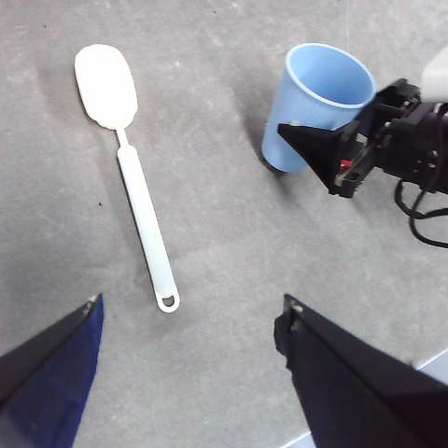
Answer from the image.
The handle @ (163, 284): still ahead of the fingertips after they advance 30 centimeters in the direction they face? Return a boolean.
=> False
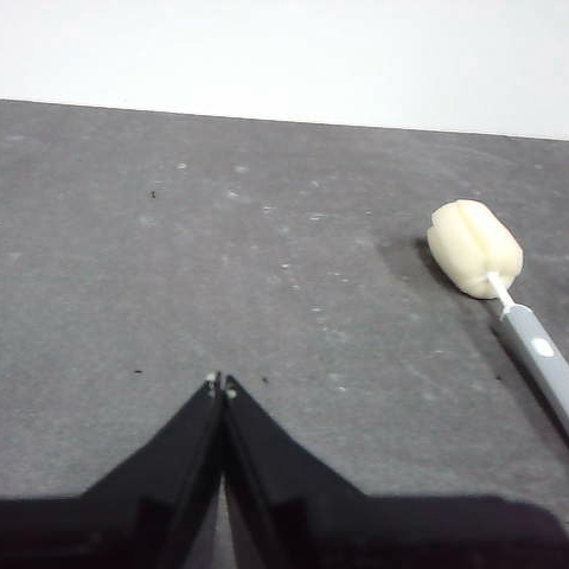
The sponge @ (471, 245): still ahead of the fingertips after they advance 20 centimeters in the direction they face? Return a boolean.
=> True
